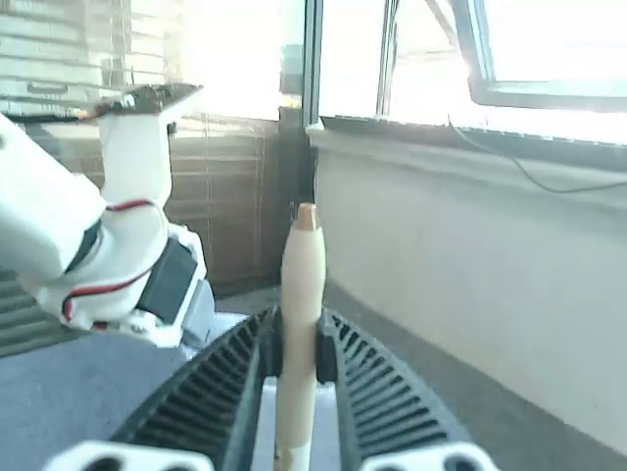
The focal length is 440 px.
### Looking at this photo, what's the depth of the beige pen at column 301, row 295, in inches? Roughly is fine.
5 inches

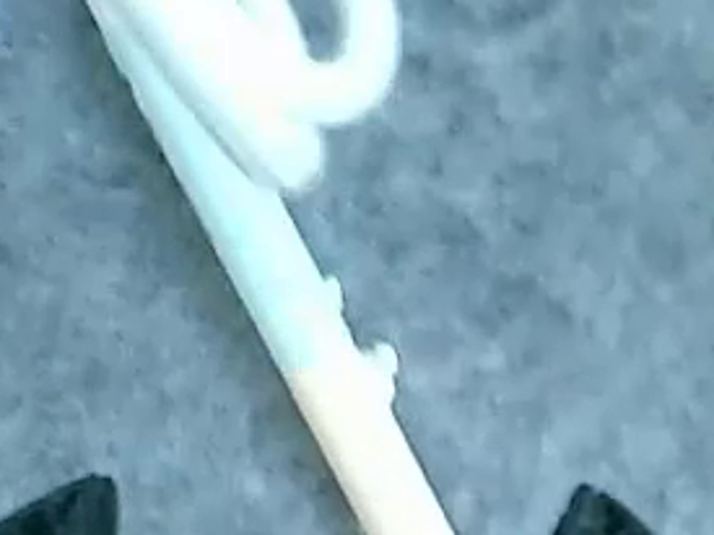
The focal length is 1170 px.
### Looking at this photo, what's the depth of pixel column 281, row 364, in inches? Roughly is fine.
7 inches

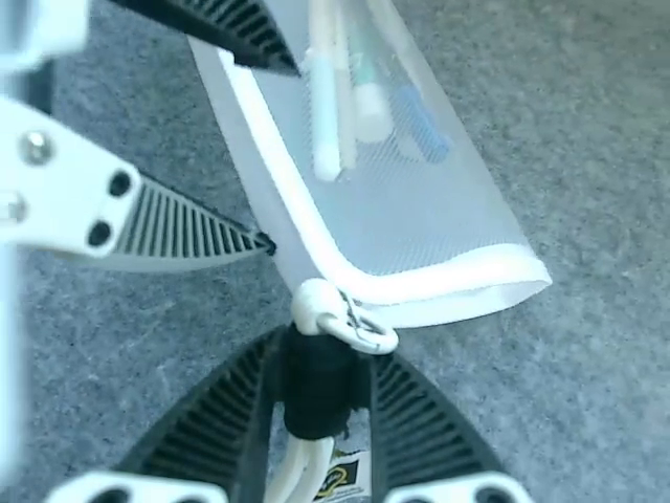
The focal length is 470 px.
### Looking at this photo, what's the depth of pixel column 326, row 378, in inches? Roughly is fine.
4 inches

